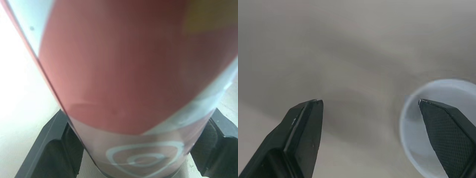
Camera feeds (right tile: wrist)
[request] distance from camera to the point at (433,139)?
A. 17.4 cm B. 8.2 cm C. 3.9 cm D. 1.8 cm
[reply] B
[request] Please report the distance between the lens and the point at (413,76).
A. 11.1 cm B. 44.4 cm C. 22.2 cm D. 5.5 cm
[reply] A
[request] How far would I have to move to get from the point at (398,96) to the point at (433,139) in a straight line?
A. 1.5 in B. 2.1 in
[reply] A
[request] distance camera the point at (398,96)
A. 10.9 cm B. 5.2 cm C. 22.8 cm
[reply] A
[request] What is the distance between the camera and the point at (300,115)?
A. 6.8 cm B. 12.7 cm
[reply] A
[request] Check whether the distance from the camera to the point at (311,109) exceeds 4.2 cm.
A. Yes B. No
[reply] A
